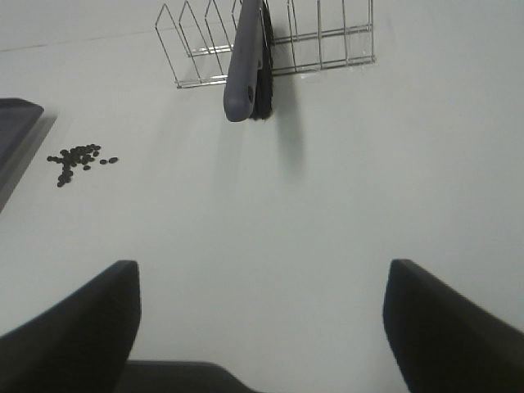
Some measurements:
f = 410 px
From the fingertips, how would one move along the gripper's axes to arrive at the brush handle in cm? Answer in a sentence. -> The gripper-frame move from the fingertips to the brush handle is 0.9 cm left, 4.1 cm up and 35.3 cm forward.
